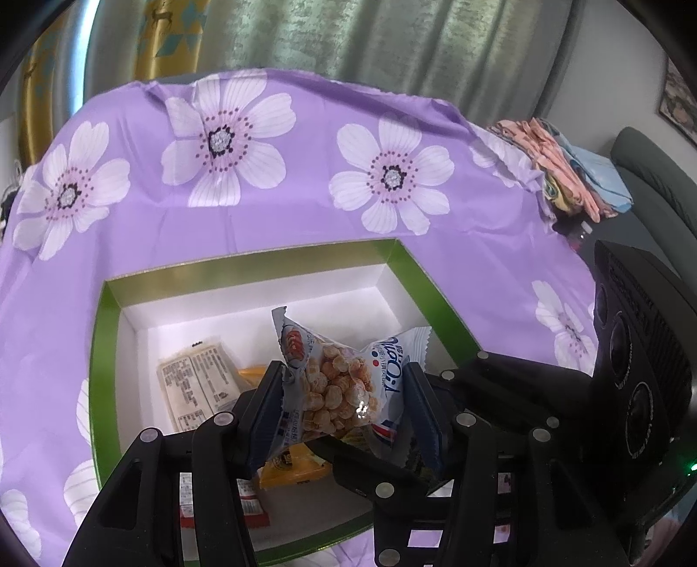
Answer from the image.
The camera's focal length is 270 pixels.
Depth reading at the spot at pixel column 128, row 211? Use centimeters.
28.8
Depth reading at the spot at pixel column 479, row 244? Use centimeters.
43.7
Depth reading at the spot at pixel column 515, row 138? Use centimeters.
52.5
Depth reading at the spot at pixel column 360, row 120? Use centimeters.
38.0
Depth reading at the spot at pixel column 376, row 216? Use centimeters.
41.6
Depth reading at the spot at pixel column 225, row 404? Use centimeters.
15.4
